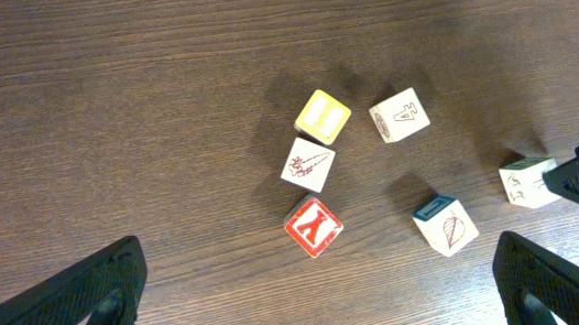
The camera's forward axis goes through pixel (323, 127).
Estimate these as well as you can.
[request] From the gripper camera's point of view, where exactly is the red drawing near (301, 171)? Please answer with x, y, z in inches using the axes x right, y down, z forward.
[reply] (-0.6, 1.2, 9.7)
